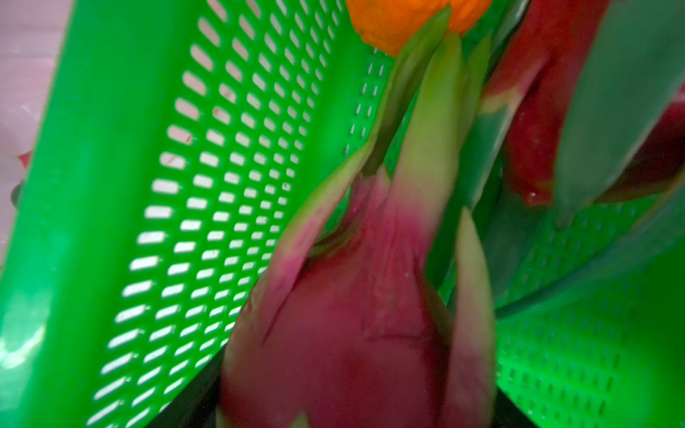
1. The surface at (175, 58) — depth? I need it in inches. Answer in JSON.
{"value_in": 2.4}
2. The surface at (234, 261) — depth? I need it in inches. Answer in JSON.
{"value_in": 4.2}
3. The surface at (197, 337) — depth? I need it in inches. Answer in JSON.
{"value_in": 3.9}
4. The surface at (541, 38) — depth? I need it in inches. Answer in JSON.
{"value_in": 3.2}
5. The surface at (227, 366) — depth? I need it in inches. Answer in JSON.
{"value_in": 2.4}
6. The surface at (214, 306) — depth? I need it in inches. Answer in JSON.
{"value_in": 4.0}
